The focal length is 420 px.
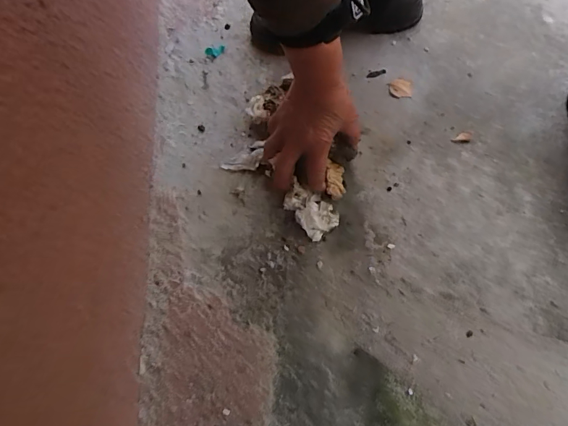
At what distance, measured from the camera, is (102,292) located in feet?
1.280

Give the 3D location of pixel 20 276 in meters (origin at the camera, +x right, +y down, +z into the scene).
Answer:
(-0.173, 0.042, 0.285)

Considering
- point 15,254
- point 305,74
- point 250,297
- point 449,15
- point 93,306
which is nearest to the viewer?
point 15,254

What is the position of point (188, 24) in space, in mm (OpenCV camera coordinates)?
(-142, -282, 627)

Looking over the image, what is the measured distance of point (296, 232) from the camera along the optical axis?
0.518m

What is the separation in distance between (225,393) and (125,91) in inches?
13.80

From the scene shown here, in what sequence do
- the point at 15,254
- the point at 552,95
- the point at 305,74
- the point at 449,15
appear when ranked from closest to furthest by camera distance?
the point at 15,254 → the point at 305,74 → the point at 552,95 → the point at 449,15

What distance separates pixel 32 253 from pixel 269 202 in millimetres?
282

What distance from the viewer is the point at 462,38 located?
59.9 cm

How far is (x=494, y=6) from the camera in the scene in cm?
61.7

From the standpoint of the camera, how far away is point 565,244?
48.2 centimetres

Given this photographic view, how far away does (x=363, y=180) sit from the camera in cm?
53.5

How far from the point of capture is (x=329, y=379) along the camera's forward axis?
1.496ft

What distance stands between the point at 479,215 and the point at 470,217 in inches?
0.53

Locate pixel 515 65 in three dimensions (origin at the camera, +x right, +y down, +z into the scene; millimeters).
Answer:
(335, -212, 578)

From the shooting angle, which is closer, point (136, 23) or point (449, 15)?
point (136, 23)

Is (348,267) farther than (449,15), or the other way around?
(449,15)

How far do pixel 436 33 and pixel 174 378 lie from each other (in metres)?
0.583

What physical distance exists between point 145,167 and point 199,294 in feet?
0.544

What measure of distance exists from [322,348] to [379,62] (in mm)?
408

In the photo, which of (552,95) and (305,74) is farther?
(552,95)

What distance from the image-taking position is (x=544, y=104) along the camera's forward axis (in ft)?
1.808

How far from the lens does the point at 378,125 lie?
1.856ft
